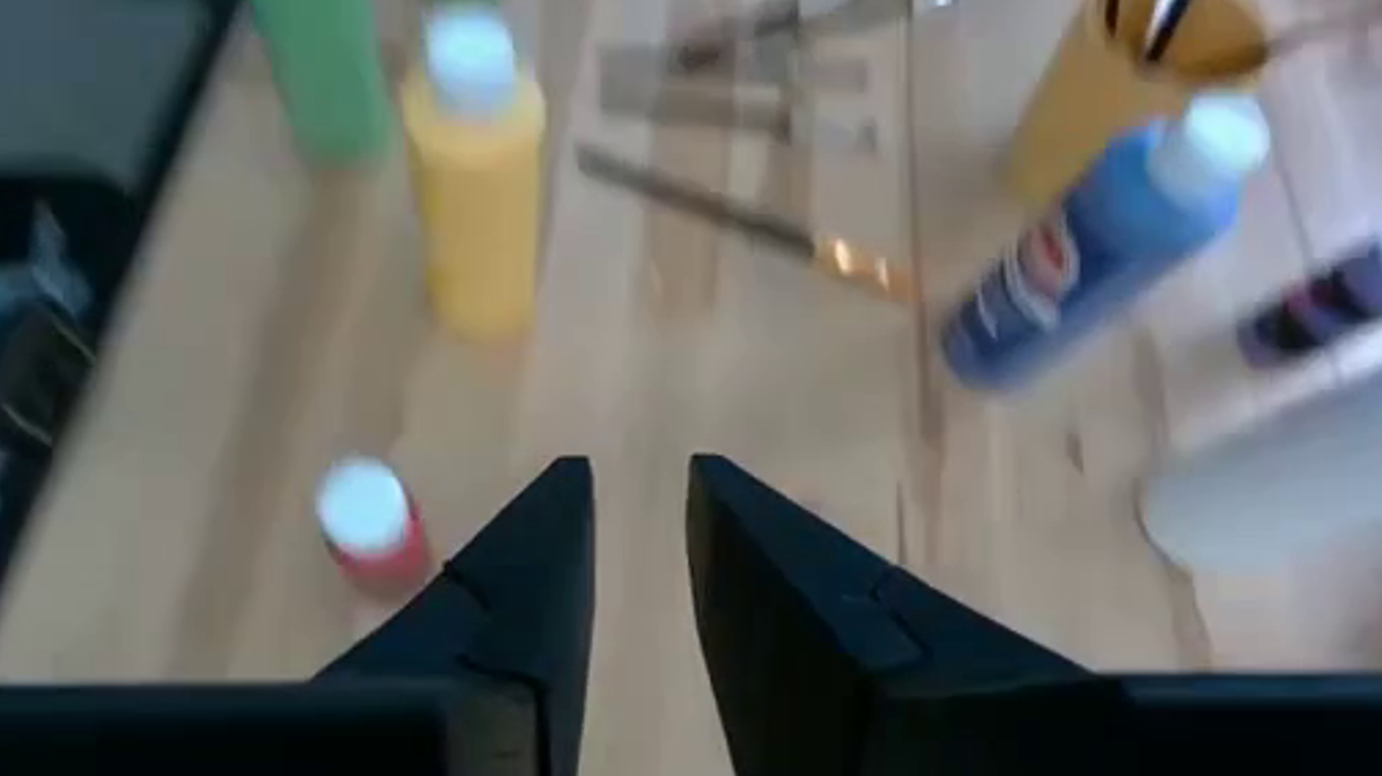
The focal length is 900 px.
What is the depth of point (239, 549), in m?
0.367
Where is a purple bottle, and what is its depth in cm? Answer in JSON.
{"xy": [1147, 207], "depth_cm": 30.3}
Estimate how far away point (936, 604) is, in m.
0.069
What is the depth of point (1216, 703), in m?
0.035
